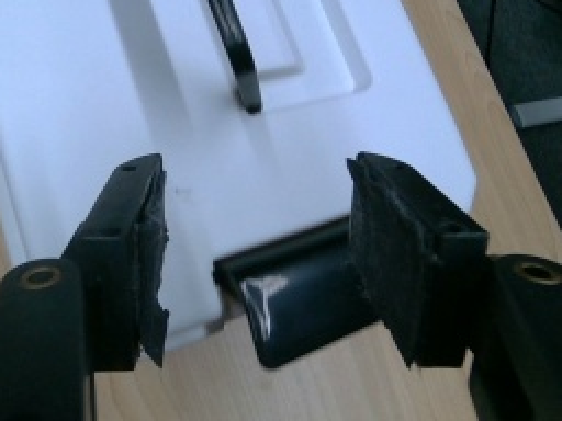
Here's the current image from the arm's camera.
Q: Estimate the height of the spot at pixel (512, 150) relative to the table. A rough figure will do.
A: ~0 mm.
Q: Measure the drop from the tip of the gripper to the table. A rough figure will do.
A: ~189 mm.
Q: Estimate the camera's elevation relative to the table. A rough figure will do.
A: ~292 mm.
